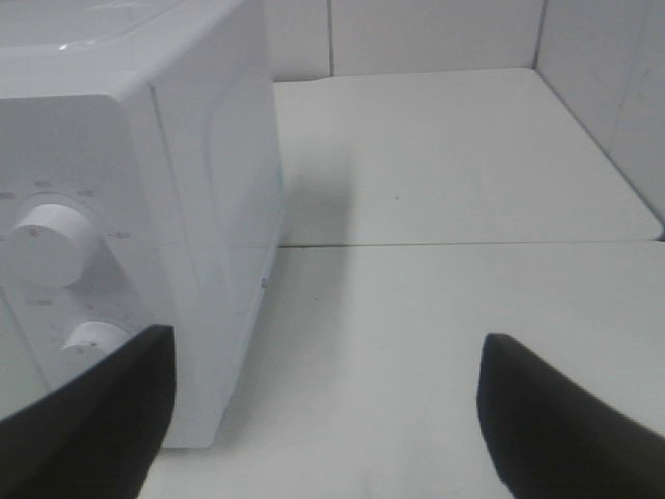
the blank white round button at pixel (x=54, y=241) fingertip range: 18 cm
